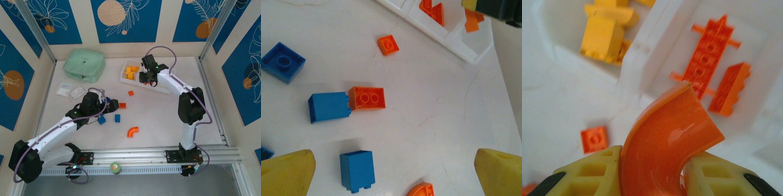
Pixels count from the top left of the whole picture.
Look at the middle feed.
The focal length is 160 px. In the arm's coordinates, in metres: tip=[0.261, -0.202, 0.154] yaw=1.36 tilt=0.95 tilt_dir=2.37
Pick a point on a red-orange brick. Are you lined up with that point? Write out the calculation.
Red-orange brick: at (367, 98)
Spot straight below the gripper: (329, 153)
Error right in the picture ~ 0.040 m
Error up in the picture ~ 0.073 m
Picture right, in the arm's axes = (cos(yaw), sin(yaw)) = (cos(1.36), sin(1.36)) = (0.209, 0.978)
Picture up, in the arm's axes = (-sin(yaw), cos(yaw)) = (-0.978, 0.209)
Move = error right * picture right + error up * picture up = 0.040 * (0.209, 0.978) + 0.073 * (-0.978, 0.209) = (-0.063, 0.054) m
Target = tip + move = (0.261, -0.202) + (-0.063, 0.054) = (0.198, -0.148) m
Length of the move = sqrt((-0.063)**2 + 0.054**2) = 0.083 m
Lined up (within 0.02 m)? 0.083 >= 0.02, so no
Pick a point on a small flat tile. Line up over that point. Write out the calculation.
Small flat tile: at (388, 45)
Spot straight below the gripper: (329, 153)
Error right in the picture ~ 0.081 m
Error up in the picture ~ 0.183 m
Picture right, in the arm's axes = (cos(yaw), sin(yaw)) = (cos(1.36), sin(1.36)) = (0.209, 0.978)
Picture up, in the arm's axes = (-sin(yaw), cos(yaw)) = (-0.978, 0.209)
Move = error right * picture right + error up * picture up = 0.081 * (0.209, 0.978) + 0.183 * (-0.978, 0.209) = (-0.162, 0.117) m
Target = tip + move = (0.261, -0.202) + (-0.162, 0.117) = (0.099, -0.085) m
Length of the move = sqrt((-0.162)**2 + 0.117**2) = 0.200 m
Lined up to begin with (within 0.02 m)? 0.200 >= 0.02, so no
